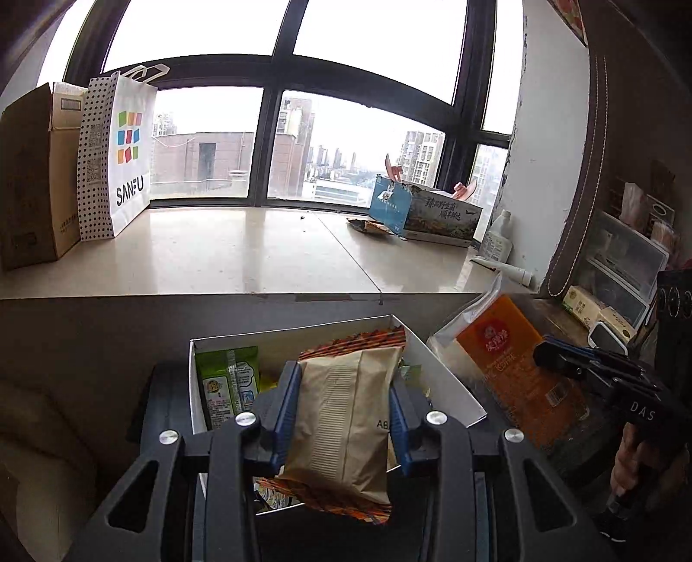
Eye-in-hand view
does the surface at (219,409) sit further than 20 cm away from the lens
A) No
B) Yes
B)

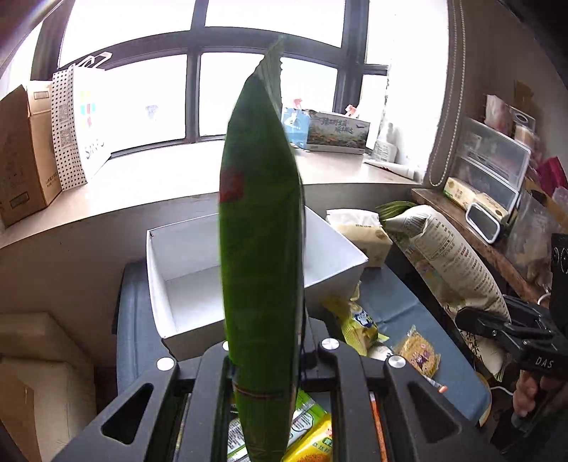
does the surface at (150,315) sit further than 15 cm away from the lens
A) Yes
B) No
A)

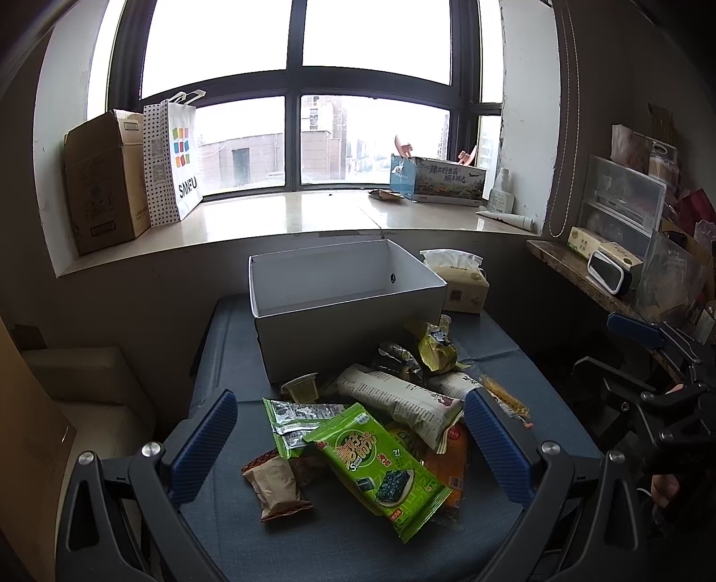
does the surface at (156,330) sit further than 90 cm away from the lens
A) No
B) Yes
A)

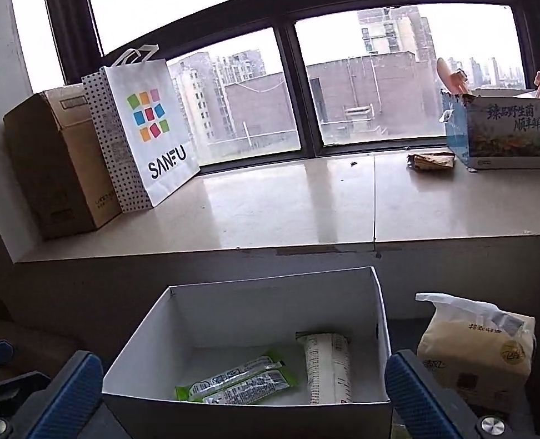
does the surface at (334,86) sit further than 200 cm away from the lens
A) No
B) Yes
A)

